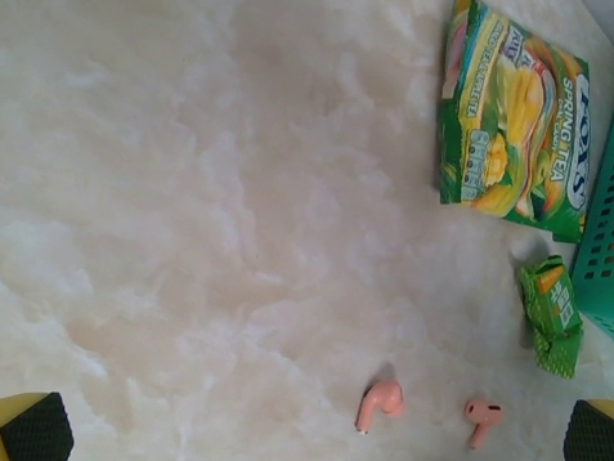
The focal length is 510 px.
What depth would a depth sensor at the camera report for the spot at pixel (312, 71)? (in mm) Reply in plain English.
The camera is 269 mm from the spot at pixel (312, 71).
How far is the spot at pixel (484, 211) beyond the spot at pixel (147, 119) as seen from the camera? (in mm) Reply in plain English.
93 mm, approximately.
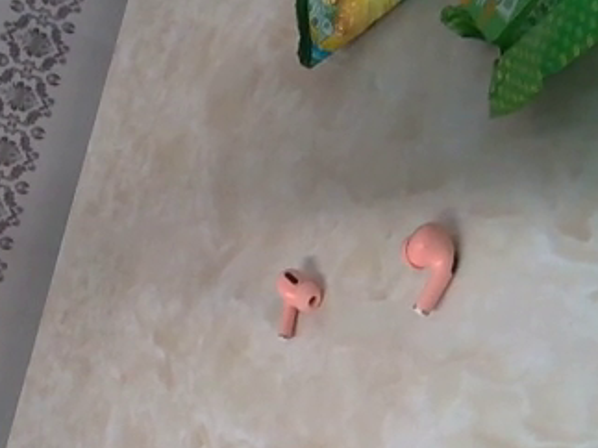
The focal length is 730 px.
What depth would a depth sensor at the camera report for the spot at pixel (474, 210)? (in mm) Reply in plain English.
The camera is 266 mm from the spot at pixel (474, 210).
How far is the spot at pixel (334, 441) beyond the spot at pixel (560, 204) as seen from the camera? (in mm) Reply in plain English.
52 mm, approximately.
